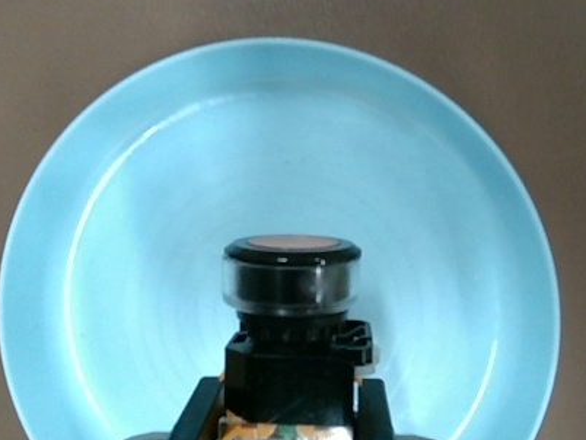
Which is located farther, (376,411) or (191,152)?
(191,152)

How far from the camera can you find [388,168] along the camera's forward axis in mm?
191

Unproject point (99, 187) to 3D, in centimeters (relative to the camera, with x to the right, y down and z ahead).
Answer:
(-6.7, -1.1, 19.9)

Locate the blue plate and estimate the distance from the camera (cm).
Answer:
(75, 299), 20.5 cm

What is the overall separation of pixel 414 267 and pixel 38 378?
0.450 feet

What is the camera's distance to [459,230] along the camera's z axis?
18.9 centimetres

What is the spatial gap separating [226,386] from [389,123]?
0.098 m

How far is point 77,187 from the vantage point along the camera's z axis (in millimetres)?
198

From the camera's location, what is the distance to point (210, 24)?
0.202 metres

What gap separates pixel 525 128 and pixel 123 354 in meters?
0.163

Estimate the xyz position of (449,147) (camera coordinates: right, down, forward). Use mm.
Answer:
(52, -24, 183)

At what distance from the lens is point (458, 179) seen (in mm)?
185

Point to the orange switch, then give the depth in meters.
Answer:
(293, 332), 0.141 meters

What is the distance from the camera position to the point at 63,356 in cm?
20.6

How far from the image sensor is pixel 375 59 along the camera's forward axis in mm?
179

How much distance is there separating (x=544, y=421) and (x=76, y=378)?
169 millimetres

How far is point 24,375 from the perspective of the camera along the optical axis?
0.200 meters
